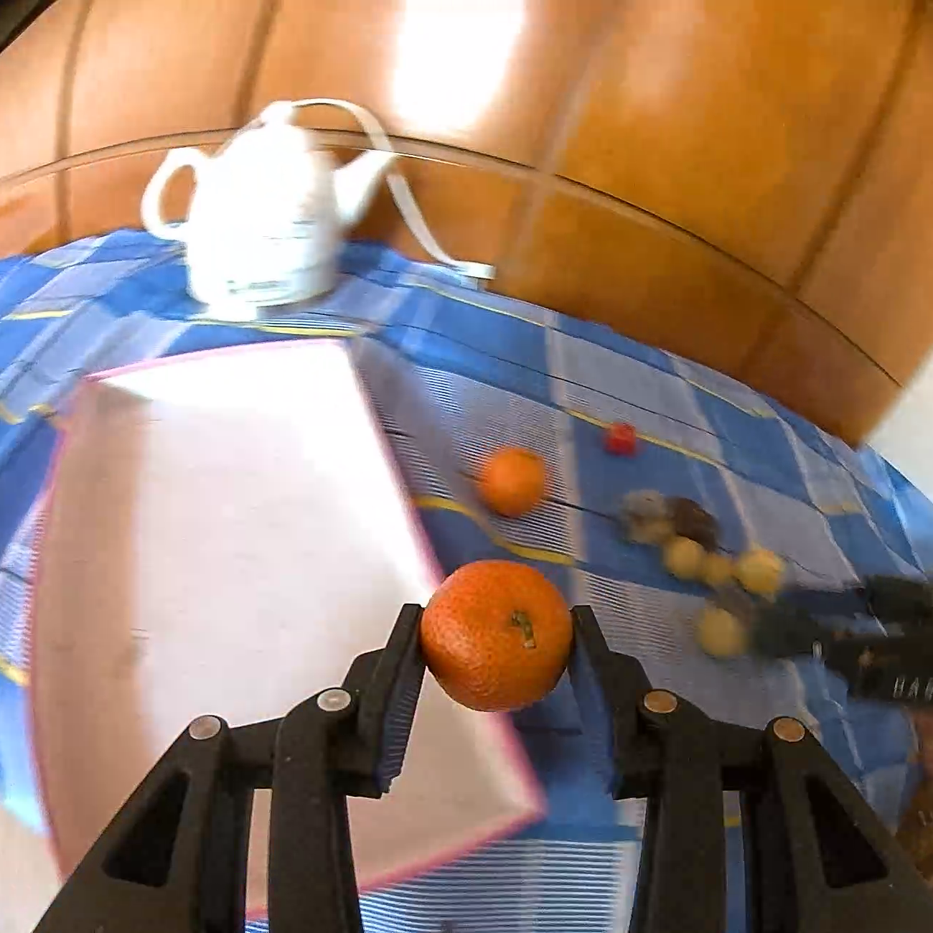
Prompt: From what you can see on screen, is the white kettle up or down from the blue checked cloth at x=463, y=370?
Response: Up

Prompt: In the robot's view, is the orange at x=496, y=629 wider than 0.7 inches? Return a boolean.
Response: True

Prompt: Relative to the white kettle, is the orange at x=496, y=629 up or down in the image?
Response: Down

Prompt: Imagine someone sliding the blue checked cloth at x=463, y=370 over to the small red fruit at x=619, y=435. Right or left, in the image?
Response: Right

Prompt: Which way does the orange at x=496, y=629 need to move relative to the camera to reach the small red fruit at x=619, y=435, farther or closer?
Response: Farther

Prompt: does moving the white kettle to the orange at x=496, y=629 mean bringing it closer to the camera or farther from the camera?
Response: Closer

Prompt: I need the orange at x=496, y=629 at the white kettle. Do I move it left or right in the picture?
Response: Left

